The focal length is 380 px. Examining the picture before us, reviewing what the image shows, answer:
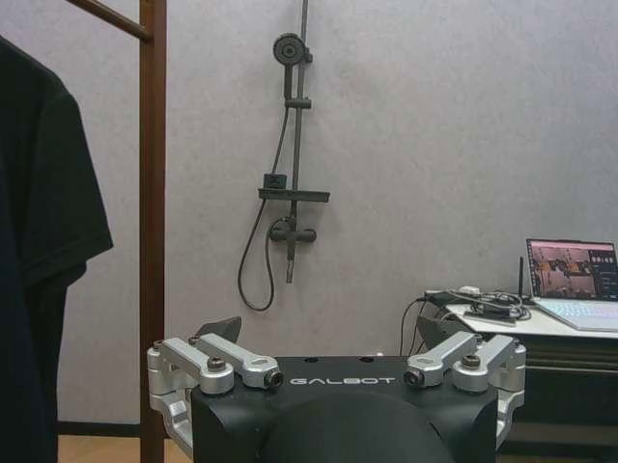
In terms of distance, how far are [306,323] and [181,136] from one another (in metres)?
0.94

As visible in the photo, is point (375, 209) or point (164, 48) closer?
point (164, 48)

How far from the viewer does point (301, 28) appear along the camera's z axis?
145.5 centimetres

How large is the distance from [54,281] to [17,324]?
5.8 cm

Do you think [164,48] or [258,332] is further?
[258,332]

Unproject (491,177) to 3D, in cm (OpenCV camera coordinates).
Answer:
(74.8, -24.3, 157.4)

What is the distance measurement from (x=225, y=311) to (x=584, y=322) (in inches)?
50.88

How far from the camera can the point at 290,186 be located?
1545mm

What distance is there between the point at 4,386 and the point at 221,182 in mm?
1309

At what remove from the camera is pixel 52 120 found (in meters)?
0.37

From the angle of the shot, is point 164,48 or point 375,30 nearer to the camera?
point 164,48

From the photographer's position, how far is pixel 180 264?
5.220 feet

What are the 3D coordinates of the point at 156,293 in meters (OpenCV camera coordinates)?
(-0.322, 0.120, 0.792)

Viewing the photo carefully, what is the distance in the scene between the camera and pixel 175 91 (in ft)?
5.01

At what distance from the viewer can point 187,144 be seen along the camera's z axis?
1.55m

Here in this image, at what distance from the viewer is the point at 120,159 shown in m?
1.55

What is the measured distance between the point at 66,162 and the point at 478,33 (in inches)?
64.79

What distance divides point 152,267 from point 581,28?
183.6 centimetres

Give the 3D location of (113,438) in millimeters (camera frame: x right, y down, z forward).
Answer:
(-861, 883, 1642)

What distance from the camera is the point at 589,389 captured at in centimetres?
137.5

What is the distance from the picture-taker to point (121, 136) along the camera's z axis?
5.071 ft
